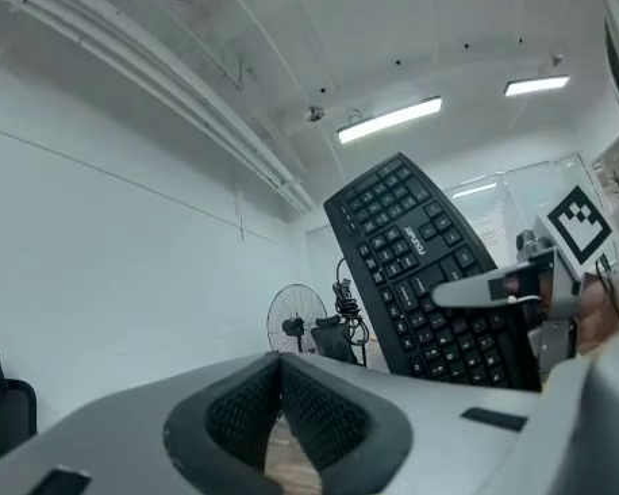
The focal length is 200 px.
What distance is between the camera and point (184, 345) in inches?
42.72

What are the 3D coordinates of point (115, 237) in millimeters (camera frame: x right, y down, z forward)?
(-1053, -59, 822)

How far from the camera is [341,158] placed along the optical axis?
3069 mm

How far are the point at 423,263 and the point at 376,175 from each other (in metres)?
0.134

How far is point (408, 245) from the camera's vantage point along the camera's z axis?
23.8 centimetres

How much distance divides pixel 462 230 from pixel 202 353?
1534 mm

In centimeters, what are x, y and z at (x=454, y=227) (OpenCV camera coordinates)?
(16.8, -2.2, 21.6)

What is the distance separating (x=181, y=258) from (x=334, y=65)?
2.625 m

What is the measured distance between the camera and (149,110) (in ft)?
3.865

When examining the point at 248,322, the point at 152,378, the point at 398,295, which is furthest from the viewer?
the point at 248,322

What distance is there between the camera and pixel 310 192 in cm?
320.6

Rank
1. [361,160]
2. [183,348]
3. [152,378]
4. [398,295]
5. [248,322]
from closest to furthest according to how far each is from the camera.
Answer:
[398,295] → [152,378] → [183,348] → [248,322] → [361,160]

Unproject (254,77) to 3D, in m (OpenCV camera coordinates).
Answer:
(-0.575, -2.015, 1.941)

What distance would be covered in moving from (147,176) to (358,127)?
1.960m

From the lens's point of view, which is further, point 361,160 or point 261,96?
point 361,160

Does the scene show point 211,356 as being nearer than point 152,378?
No

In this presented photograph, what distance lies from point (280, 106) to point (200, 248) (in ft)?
7.256

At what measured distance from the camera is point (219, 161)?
1.995m

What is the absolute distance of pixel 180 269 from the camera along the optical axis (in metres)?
1.226

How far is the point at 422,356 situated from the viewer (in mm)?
196

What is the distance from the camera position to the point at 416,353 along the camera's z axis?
0.655 ft

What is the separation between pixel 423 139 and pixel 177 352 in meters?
3.760

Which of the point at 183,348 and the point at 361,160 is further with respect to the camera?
the point at 361,160
